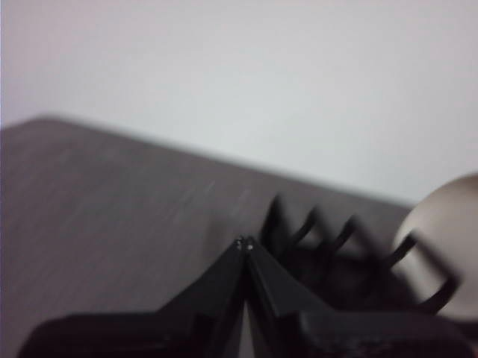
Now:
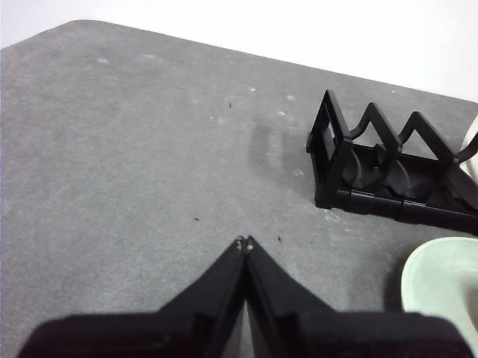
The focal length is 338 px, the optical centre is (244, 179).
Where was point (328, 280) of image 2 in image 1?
out of view
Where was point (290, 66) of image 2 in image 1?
[243, 167]
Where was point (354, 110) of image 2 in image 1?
[299, 210]
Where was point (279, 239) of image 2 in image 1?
hidden
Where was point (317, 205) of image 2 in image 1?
hidden
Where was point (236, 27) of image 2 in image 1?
[195, 132]
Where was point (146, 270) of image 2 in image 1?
out of view
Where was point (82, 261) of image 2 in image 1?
out of view
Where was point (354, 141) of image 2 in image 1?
[299, 242]
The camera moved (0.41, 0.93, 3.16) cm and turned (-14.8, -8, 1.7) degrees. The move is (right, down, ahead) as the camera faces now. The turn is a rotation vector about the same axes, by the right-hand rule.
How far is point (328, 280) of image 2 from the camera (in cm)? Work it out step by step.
In image 1: out of view, so can't triangulate
Depth by eye: about 26.3 cm
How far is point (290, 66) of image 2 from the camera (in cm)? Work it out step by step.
In image 1: (243, 167)
Lens distortion: small
Without the rotation = (243, 167) rotated by (14.8, 8, -1.7) degrees = (290, 75)
Shift in y = 75 - 66 = 9 px, too small to triangulate
Depth by eye: about 68.8 cm
